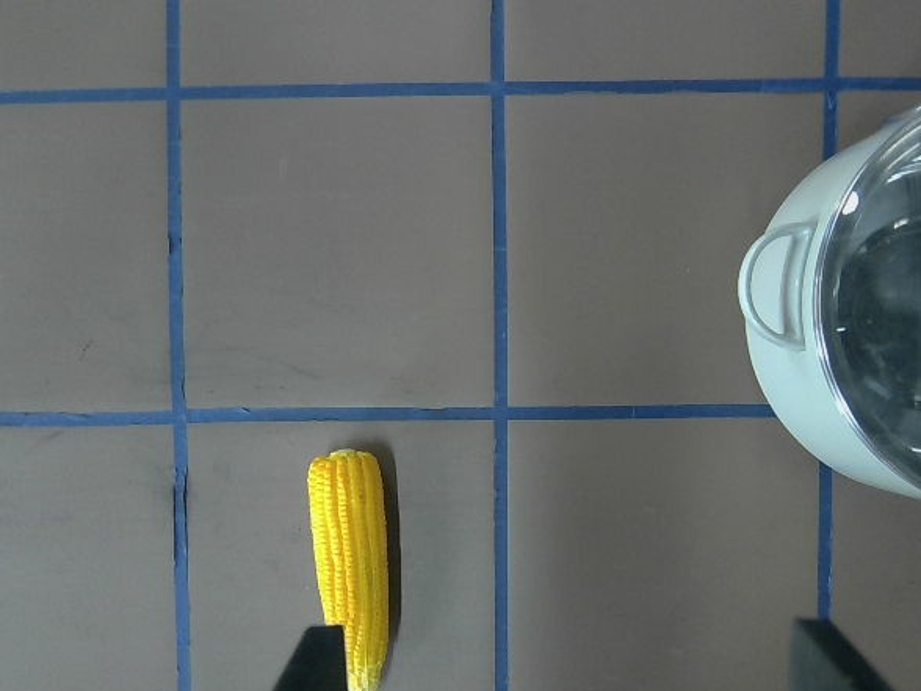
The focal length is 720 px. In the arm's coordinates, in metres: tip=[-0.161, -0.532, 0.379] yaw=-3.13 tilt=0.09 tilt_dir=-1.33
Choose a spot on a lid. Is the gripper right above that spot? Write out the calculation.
Lid: at (910, 274)
Spot straight below the gripper: (533, 447)
Gap right in the image ≈ 0.259 m
Gap up in the image ≈ 0.121 m
Image right, in the arm's axes = (cos(yaw), sin(yaw)) = (cos(-3.13), sin(-3.13)) = (-1.000, -0.012)
Image up, in the arm's axes = (-sin(yaw), cos(yaw)) = (0.012, -1.000)
Move = gap right · image right + gap up · image up = 0.259 · (-1.000, -0.012) + 0.121 · (0.012, -1.000) = (-0.258, -0.124) m
Goal = tip + move = (-0.161, -0.532) + (-0.258, -0.124) = (-0.419, -0.656) m
Length of the move = √((-0.258)² + (-0.124)²) = 0.286 m
Lined up (within 0.02 m)? 0.286 ≥ 0.02, so no
